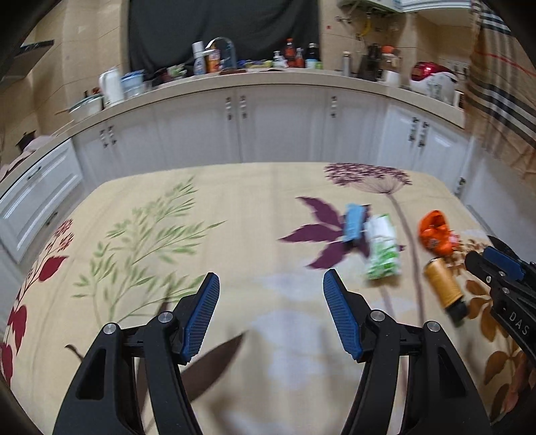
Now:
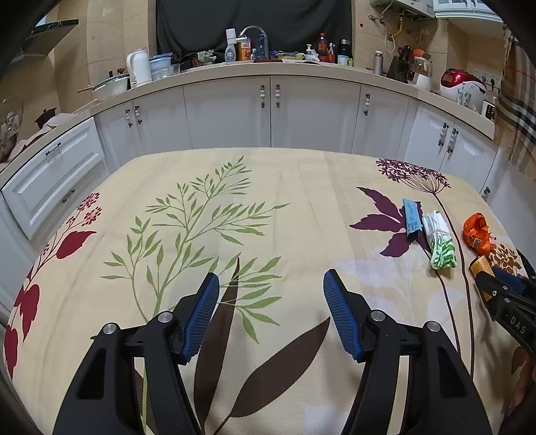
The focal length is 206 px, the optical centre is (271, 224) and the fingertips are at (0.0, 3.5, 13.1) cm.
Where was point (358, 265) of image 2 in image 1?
[283, 279]
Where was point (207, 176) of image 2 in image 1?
[159, 199]
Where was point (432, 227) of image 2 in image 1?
[372, 233]
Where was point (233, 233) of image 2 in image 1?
[171, 253]
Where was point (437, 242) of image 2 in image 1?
[376, 249]
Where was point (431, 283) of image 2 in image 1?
[370, 294]
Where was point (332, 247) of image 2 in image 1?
[258, 262]
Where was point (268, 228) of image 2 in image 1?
[201, 247]
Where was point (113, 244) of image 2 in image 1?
[81, 267]
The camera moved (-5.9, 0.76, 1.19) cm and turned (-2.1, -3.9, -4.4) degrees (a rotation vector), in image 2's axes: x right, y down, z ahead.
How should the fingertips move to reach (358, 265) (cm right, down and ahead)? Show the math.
Match in image 1: (283, 279)
Lens distortion: too large to triangulate
Depth ≈ 16.9 cm
Right of the camera ≈ 7.8 cm
Down from the camera ≈ 3.6 cm
From the fingertips = (right, down, depth) − fingertips = (7.8, 3.6, 16.9) − (0.0, 3.5, 13.1) = (7.8, 0.1, 3.8) cm
Is that point where the fingertips would close? no
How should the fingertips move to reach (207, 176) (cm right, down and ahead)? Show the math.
Match in image 1: (159, 199)
Lens distortion: too large to triangulate
Depth ≈ 28.5 cm
Right of the camera ≈ -9.2 cm
Down from the camera ≈ -7.0 cm
From the fingertips = (right, down, depth) − fingertips = (-9.2, -7.0, 28.5) − (0.0, 3.5, 13.1) = (-9.2, -10.5, 15.4) cm
Is that point where the fingertips would close? no
